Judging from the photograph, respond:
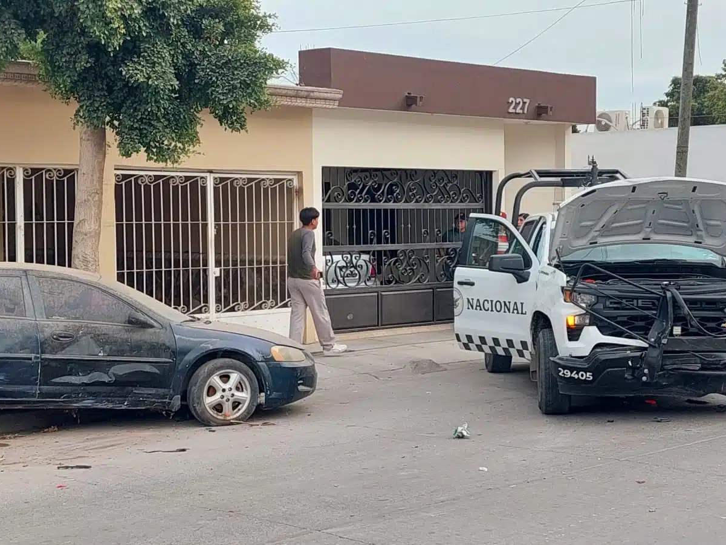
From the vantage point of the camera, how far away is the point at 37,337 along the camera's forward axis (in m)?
8.92

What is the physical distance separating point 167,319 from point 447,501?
367cm

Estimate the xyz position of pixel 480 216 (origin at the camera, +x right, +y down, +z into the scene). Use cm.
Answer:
(127, -60, 1201)

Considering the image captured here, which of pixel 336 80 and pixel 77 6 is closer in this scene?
pixel 77 6

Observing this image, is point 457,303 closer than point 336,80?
Yes

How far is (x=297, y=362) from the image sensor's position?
991cm

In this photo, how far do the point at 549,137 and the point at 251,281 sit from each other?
742 cm

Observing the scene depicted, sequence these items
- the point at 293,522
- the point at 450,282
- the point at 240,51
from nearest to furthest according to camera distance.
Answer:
1. the point at 293,522
2. the point at 240,51
3. the point at 450,282

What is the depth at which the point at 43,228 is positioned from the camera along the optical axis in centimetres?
1281

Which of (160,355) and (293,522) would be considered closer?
(293,522)

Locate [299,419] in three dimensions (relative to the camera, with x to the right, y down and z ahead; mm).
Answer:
(-570, 1319, 9949)

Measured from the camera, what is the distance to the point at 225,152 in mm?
14477

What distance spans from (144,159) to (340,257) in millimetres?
3570

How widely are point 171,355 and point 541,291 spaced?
3.31 meters

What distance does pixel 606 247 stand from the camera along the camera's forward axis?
9.96 metres

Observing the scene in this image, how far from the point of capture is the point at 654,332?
886 cm

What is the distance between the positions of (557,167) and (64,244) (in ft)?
33.1

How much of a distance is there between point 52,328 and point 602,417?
15.5ft

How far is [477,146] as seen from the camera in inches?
703

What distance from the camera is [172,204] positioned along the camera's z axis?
14.1 m

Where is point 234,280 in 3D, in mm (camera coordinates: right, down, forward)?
(-1725, 106, 14900)

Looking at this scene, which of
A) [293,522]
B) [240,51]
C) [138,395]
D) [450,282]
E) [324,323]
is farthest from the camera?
[450,282]

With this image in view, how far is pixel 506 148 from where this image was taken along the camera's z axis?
19.9 meters
